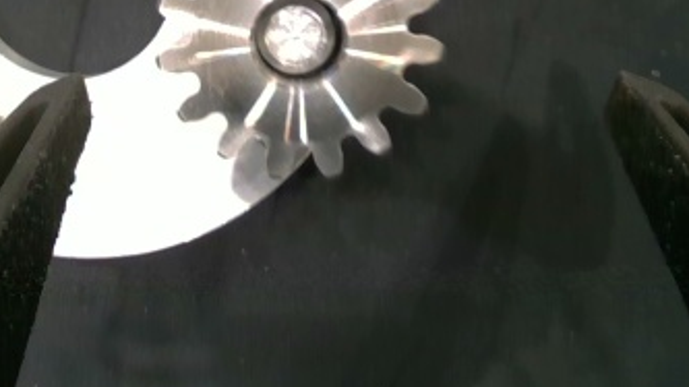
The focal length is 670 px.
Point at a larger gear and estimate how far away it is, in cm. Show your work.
Pixel: (298, 44)
Opposite edges: (181, 35), (414, 35)
Size in the image = 414 - 181 = 233 px
Actual size ≈ 3.9 cm
Distance from the camera = focal length * actual size / size in the image = 670 * 3.9 / 233 = 11.2 cm
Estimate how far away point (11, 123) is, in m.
0.106
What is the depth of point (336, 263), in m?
0.166
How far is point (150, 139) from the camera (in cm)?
15.4
